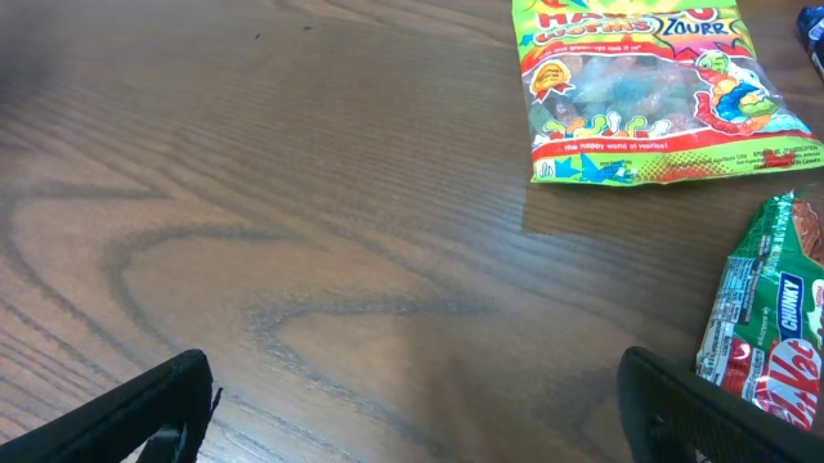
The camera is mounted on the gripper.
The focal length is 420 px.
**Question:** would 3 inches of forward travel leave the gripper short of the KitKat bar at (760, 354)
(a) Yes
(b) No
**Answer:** b

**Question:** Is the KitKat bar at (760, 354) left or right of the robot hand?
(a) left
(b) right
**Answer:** b

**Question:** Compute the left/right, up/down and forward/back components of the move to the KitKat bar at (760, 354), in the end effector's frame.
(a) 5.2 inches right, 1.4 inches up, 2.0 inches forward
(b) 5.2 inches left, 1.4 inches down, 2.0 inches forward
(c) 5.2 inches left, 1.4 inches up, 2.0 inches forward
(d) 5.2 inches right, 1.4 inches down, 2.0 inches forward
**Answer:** d

